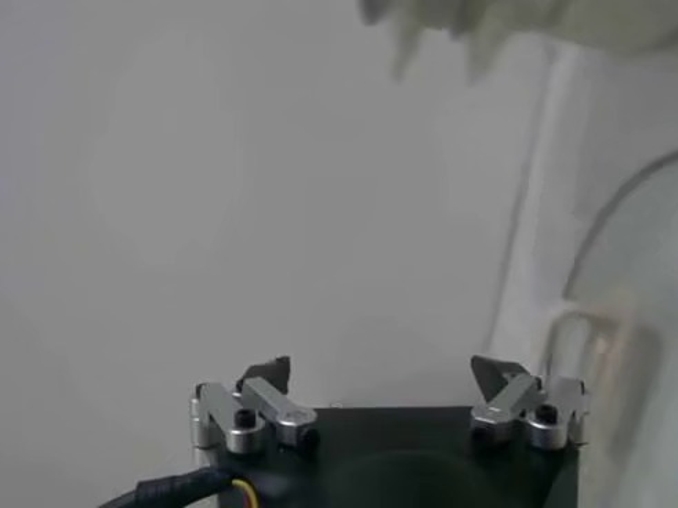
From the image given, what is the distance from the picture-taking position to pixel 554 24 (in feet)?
0.94

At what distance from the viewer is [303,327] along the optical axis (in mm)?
705

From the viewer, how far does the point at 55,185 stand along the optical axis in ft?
2.29

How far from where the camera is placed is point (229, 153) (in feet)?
2.21

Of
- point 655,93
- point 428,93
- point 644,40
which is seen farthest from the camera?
point 428,93

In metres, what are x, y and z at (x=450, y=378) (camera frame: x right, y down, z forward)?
(0.170, 0.189, 0.677)

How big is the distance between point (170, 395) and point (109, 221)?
29.8 cm

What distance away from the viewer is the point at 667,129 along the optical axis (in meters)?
0.29

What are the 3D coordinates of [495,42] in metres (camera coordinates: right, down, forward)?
(0.101, -0.136, 0.288)

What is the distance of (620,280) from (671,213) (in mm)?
61

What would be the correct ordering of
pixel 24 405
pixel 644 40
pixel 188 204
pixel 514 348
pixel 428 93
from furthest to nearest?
pixel 24 405 → pixel 188 204 → pixel 428 93 → pixel 514 348 → pixel 644 40

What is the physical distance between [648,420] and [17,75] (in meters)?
0.82

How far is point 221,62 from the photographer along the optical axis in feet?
2.12

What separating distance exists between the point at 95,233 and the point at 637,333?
72.5 centimetres

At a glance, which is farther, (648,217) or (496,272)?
(496,272)

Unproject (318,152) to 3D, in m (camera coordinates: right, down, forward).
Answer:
(-0.029, -0.146, 0.659)

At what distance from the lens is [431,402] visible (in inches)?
27.04

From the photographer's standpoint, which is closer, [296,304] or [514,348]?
[514,348]

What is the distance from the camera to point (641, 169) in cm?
31.6

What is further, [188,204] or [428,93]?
[188,204]

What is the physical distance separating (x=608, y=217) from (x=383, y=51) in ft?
1.32

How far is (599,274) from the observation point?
0.34 meters

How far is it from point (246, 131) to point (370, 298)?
0.30 m
